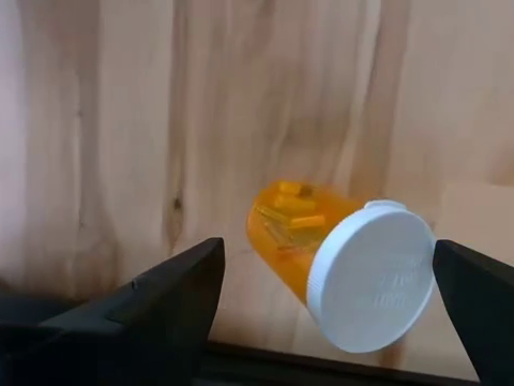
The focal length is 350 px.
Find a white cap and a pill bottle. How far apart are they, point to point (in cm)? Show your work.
White cap: pixel (371, 278), depth ≈ 10.6 cm
Pill bottle: pixel (344, 247), depth ≈ 10.1 cm
Gap across the image ≈ 1.4 cm
Depth gap = 10.6 - 10.1 = 0.5 cm
Straight-line distance = sqrt(gap across the image^2 + depth gap^2) = sqrt(1.4^2 + 0.5^2) = 1.5 cm
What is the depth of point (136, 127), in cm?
17.0
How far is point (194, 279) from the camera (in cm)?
8.0
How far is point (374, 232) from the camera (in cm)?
10.4
